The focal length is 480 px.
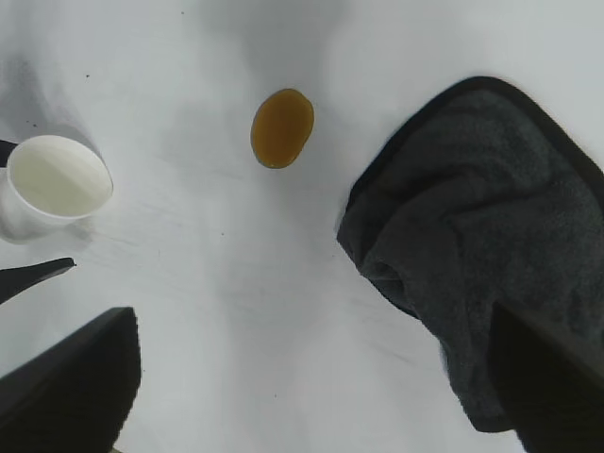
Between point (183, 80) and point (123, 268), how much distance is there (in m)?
0.153

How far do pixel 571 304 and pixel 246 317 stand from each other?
20.0cm

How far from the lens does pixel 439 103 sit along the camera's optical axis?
0.278 metres

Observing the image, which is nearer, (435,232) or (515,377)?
(515,377)

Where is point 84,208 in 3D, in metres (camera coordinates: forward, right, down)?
(0.363, -0.164, -0.006)

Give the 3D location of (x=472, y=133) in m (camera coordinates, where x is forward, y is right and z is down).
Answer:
(0.268, 0.092, -0.046)

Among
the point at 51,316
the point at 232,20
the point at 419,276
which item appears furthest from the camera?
the point at 51,316

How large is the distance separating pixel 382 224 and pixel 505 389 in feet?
0.581

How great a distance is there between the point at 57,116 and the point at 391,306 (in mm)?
310

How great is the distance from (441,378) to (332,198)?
127 mm

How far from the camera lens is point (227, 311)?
13.58 inches

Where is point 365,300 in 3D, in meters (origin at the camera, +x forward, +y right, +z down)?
(0.305, 0.038, 0.053)

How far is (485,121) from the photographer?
26.5 centimetres

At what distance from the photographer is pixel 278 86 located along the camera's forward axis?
1.062 ft

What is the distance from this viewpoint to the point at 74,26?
0.394 m

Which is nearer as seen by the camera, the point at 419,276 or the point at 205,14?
the point at 419,276

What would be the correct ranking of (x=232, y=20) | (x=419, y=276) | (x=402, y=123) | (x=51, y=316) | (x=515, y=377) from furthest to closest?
(x=51, y=316) → (x=232, y=20) → (x=402, y=123) → (x=419, y=276) → (x=515, y=377)

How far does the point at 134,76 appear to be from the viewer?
14.63 inches

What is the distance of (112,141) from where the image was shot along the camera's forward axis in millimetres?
382

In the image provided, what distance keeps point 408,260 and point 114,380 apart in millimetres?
174

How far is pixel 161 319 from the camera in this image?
0.368 meters

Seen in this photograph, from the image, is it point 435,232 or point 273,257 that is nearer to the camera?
point 435,232

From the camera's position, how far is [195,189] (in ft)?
1.158
